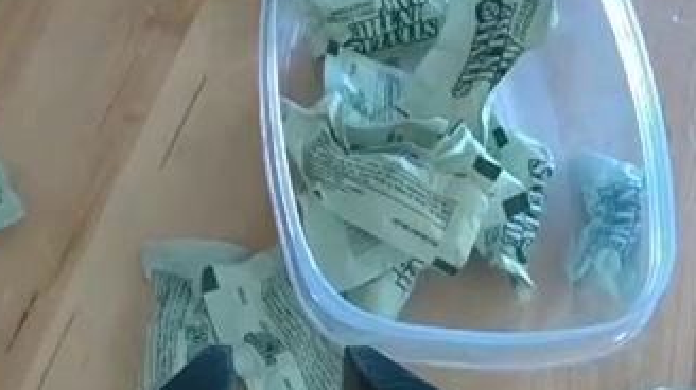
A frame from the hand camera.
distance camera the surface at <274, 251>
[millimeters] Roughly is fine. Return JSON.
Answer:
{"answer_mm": 198}
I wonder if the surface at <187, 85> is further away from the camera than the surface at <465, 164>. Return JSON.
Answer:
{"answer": true}
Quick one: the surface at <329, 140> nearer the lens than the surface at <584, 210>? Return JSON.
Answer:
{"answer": true}
